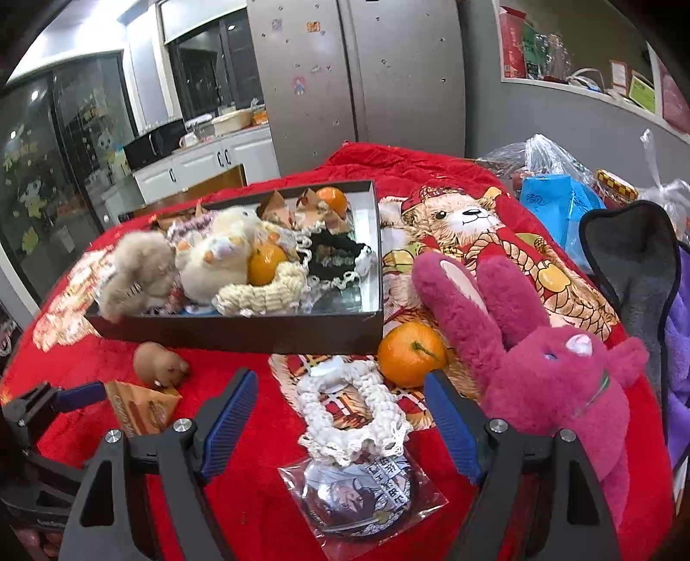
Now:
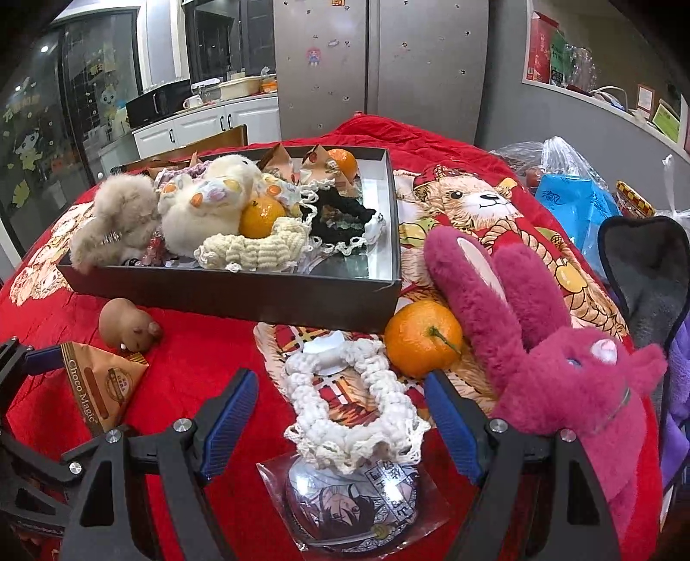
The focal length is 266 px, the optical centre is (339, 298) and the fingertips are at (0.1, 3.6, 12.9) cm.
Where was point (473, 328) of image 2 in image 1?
[457, 336]
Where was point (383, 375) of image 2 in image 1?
[375, 389]
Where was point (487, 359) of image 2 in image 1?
[470, 361]
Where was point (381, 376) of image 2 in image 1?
[374, 389]
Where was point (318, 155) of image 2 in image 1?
[309, 198]
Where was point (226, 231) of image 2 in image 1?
[236, 279]
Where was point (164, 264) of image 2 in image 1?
[185, 309]
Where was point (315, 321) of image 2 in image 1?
[319, 349]
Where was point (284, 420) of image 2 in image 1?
[298, 432]
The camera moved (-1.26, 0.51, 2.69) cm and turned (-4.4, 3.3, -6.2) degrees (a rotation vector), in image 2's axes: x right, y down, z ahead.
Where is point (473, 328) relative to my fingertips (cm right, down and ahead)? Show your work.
In image 1: (457, 336)
Lens distortion: too large to triangulate
Depth ≈ 12.0 cm
Right of the camera ≈ 6.7 cm
Down from the camera ≈ 1.5 cm
From the fingertips = (right, down, depth) − fingertips = (6.7, 1.5, 12.0) − (0.1, 3.6, 12.9) = (6.6, -2.1, -0.9) cm
Is that point where the fingertips would close? no
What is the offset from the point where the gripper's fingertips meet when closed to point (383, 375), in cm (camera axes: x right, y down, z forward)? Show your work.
In image 1: (375, 389)
Lens distortion: small
Corrected for the turn = (375, 389) rotated by (4.4, -3.3, 6.2) degrees = (350, 369)
Shift in x = 350 − 383 = -33 px
Pixels from centre = 350 − 339 = 11 px
Depth = (focal length × move right − pixels from centre × move ahead) ÷ shift = (266 × (-1.26) − 11 × 2.69) ÷ (-33) = (-335.16 − 29.59) ÷ (-33) = -364.75 ÷ (-33) = 11.1 cm
Right of the camera ≈ 1.9 cm
Down from the camera ≈ 3.4 cm
From the fingertips = (right, down, depth) − fingertips = (1.9, 3.4, 11.1) − (0.1, 3.6, 12.9) = (1.8, -0.2, -1.8) cm
Is that point where the fingertips would close? yes
